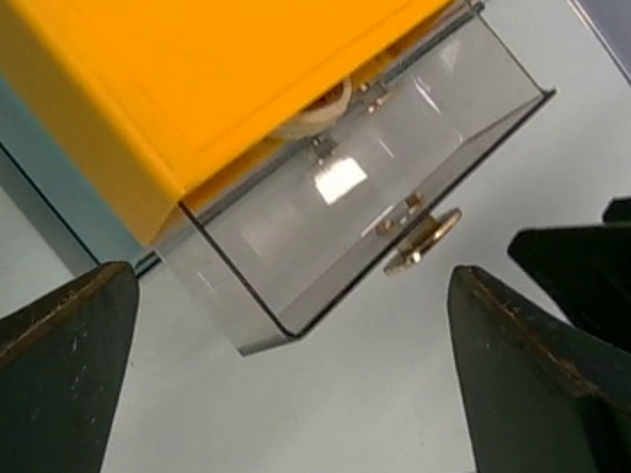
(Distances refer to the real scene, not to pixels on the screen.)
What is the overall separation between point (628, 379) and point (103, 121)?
0.18 meters

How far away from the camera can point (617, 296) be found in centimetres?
24.7

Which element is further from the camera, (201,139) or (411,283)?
(411,283)

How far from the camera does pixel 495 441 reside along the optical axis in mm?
116

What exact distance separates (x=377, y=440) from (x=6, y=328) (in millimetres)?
396

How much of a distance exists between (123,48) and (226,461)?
0.29m

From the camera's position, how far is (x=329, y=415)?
0.46m

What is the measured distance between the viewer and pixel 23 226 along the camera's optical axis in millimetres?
411

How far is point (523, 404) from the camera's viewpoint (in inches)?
3.94

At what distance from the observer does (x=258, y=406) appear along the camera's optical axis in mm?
445

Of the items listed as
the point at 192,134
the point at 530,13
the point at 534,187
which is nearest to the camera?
the point at 192,134

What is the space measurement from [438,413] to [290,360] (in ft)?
0.38

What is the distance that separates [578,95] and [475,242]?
0.631ft

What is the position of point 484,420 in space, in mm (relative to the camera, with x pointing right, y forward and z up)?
(29, 123, -32)

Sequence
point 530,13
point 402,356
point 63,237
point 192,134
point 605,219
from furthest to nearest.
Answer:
point 530,13 → point 402,356 → point 63,237 → point 605,219 → point 192,134

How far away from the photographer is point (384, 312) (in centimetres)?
49.4

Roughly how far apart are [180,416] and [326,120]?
0.721ft

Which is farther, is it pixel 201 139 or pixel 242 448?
pixel 242 448

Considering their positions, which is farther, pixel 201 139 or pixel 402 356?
pixel 402 356

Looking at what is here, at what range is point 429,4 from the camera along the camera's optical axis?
10.84 inches

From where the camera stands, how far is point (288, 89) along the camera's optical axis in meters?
0.24

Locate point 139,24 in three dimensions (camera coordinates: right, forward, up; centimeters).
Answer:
(-5.7, 22.0, 6.8)

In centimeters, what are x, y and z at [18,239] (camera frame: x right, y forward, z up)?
(-17.5, 40.9, -0.1)
